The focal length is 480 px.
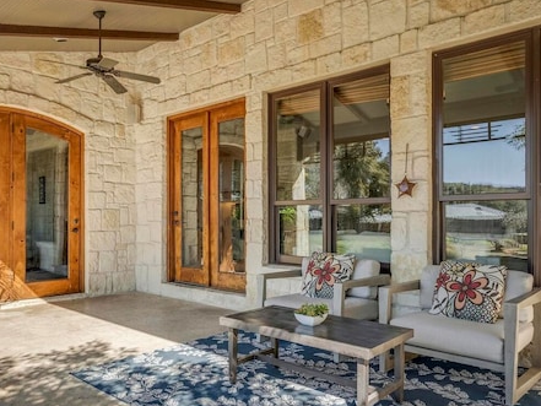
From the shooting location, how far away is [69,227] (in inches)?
262

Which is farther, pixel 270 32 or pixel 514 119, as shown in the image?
pixel 270 32

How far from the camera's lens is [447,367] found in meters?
3.64

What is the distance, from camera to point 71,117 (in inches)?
258

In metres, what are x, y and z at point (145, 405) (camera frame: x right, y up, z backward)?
(-0.77, -1.25, -2.88)

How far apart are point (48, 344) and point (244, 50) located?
387 centimetres

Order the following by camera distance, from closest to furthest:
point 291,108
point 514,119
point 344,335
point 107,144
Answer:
point 344,335
point 514,119
point 291,108
point 107,144

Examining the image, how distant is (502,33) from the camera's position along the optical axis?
392cm

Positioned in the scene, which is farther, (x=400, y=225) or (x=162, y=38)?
(x=162, y=38)

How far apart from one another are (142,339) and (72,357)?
0.69 metres

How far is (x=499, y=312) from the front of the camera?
3413mm

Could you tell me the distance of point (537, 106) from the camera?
12.3ft

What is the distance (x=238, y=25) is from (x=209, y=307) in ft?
11.5

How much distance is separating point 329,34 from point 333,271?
2413mm

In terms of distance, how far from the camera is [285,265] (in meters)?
5.34

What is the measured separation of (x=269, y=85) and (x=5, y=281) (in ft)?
13.6

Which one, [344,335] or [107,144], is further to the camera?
[107,144]

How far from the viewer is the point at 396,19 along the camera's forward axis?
437 cm

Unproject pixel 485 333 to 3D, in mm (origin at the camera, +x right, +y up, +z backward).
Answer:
(1354, -823, -3036)

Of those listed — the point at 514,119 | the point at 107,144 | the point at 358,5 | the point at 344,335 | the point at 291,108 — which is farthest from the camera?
the point at 107,144

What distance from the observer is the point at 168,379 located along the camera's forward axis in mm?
3324

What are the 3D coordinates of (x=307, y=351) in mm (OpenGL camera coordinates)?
(315, -1279, -4085)

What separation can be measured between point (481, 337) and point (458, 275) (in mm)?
647
